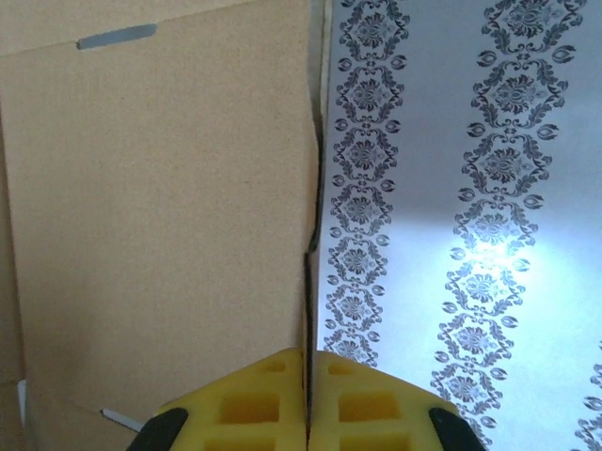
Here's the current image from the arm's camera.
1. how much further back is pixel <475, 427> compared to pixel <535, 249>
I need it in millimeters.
65 millimetres.
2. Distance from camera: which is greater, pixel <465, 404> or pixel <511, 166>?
Pixel <465, 404>, I'd say.
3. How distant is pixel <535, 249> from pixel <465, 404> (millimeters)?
Just about 187 millimetres.
